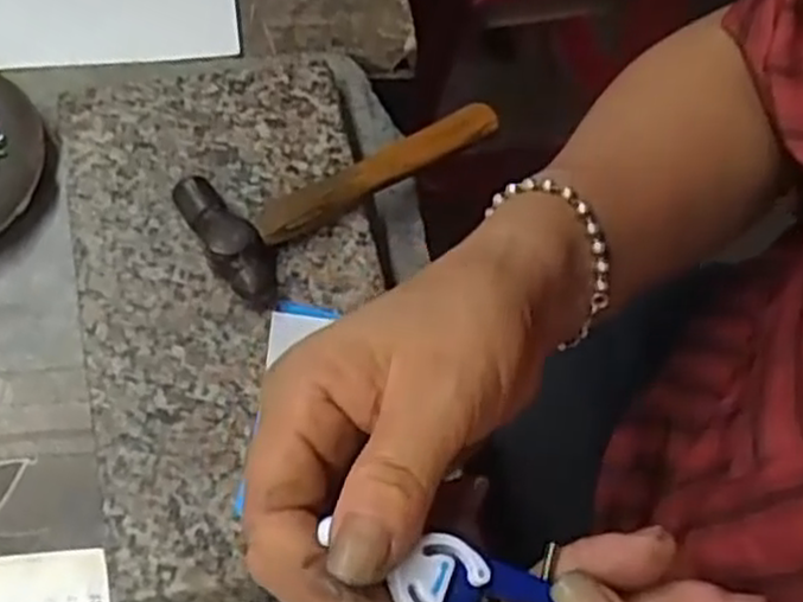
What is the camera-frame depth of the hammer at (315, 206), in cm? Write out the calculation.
Edge pixels: (176, 208), (498, 125)
Real size parallel to the image plane ~ 15.1 cm
Apparent size = sqrt((498 - 176)**2 + (208 - 125)**2) = 333 px
Focal length ~ 880 px
Depth = focal length * real size / apparent size = 880 * 15.1 / 333 = 39.9 cm
